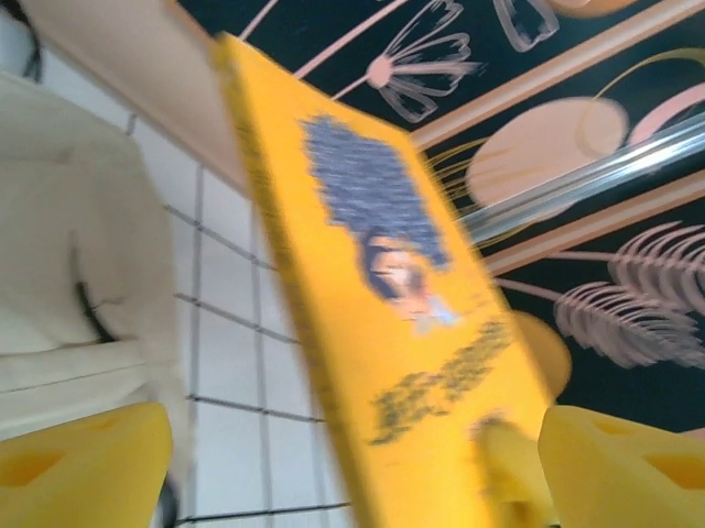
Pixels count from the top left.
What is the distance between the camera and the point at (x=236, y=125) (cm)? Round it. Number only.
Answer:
17
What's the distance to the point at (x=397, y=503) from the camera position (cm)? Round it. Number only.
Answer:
13
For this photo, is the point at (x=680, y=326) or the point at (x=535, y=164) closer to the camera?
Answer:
point at (x=680, y=326)
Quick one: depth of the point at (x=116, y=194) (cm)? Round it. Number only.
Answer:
34
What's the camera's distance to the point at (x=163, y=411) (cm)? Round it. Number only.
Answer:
9
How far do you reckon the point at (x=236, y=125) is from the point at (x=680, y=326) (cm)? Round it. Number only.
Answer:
71
